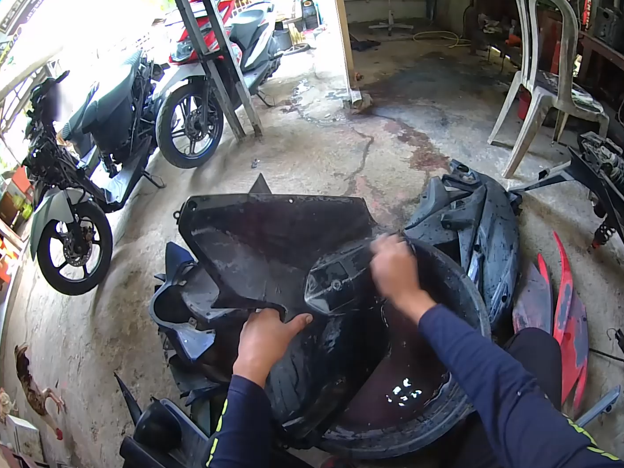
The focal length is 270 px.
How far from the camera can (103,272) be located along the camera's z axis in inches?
44.85

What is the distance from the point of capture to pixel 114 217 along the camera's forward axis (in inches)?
57.65

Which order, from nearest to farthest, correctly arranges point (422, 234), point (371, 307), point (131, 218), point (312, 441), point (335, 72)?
point (312, 441)
point (371, 307)
point (422, 234)
point (131, 218)
point (335, 72)

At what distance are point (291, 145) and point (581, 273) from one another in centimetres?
141.3

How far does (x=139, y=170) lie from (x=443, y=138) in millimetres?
1693

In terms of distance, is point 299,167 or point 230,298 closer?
point 230,298

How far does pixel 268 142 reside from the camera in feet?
4.437

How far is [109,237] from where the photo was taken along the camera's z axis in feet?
3.819

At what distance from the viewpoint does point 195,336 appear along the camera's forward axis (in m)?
0.540

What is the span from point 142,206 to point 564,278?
80.74 inches

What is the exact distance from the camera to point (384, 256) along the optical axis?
0.491m

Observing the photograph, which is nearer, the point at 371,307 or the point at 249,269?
the point at 249,269

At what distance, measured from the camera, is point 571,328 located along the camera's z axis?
46.5 centimetres

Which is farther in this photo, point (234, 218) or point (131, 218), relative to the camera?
point (131, 218)

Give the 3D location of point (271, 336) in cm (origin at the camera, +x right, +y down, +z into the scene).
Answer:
(-5.9, 14.1, 36.1)

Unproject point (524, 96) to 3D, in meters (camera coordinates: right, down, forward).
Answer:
(1.220, -0.863, 1.097)

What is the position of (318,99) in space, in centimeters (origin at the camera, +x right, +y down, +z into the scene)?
(2.4, -90.9, 168.0)

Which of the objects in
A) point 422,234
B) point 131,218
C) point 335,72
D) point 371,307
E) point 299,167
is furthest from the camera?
point 335,72

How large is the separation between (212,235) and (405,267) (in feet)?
1.093

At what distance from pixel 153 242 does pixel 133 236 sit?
0.756 ft

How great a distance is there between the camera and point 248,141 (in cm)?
137.3

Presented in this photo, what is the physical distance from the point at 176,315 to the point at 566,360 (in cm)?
107.9

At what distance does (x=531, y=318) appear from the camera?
1.739ft
